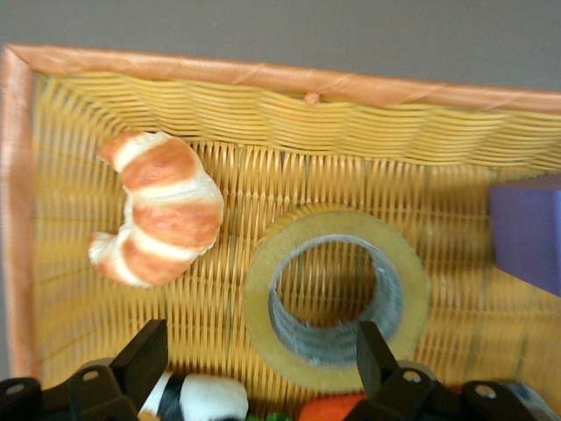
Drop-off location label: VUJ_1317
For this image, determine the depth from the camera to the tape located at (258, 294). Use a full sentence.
The range from the camera to the tape located at (258, 294) is 7.9 inches.
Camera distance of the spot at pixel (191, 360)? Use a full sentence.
The scene depth at the spot at pixel (191, 360) is 10.2 inches.
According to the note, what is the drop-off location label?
VUJ_1317
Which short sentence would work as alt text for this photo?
A robot gripper reaches over a croissant, a roll of tape and other items.
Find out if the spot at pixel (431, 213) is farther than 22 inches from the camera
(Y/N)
N
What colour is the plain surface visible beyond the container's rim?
Grey
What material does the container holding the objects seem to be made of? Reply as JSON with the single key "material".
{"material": "wicker"}
